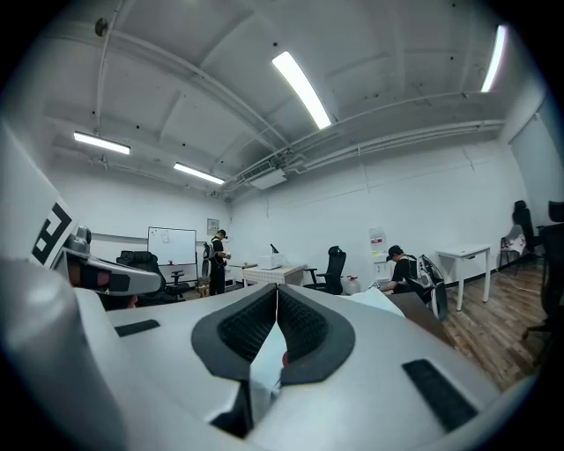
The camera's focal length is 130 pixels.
- the depth at the surface at column 322, row 261?
- 8.7 ft
- The surface at column 292, row 140 farther than the surface at column 317, row 123 by?
- 3.9 ft
- the surface at column 182, row 210 or the surface at column 311, row 237 nearer to camera
- The surface at column 311, row 237
- Looking at this photo, what's the depth of the surface at column 180, row 141?
- 7.2 ft
- Is it more than 17 ft from the camera to the surface at column 337, row 207? True or false?
- False
